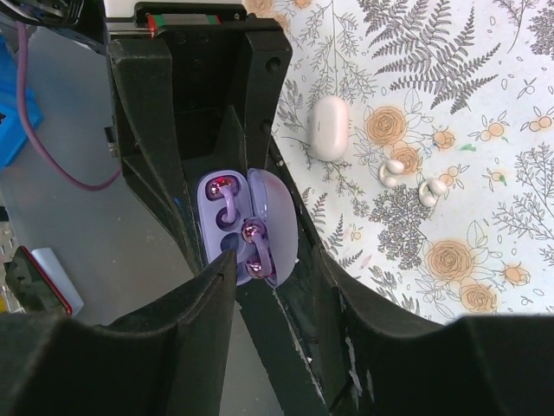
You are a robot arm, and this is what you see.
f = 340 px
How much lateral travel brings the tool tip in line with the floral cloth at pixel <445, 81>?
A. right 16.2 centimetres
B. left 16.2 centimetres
A. right 16.2 centimetres
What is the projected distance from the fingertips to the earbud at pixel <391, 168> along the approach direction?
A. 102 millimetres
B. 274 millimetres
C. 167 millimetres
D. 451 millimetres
C. 167 millimetres
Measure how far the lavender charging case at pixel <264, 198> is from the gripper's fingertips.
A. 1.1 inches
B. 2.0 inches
A. 1.1 inches
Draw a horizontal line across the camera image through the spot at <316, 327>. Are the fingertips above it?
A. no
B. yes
B. yes
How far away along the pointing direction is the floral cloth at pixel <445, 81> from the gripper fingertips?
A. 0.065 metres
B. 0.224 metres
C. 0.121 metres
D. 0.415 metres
B. 0.224 metres
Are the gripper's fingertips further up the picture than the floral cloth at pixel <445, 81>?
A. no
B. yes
A. no
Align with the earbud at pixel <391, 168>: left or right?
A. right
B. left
A. right
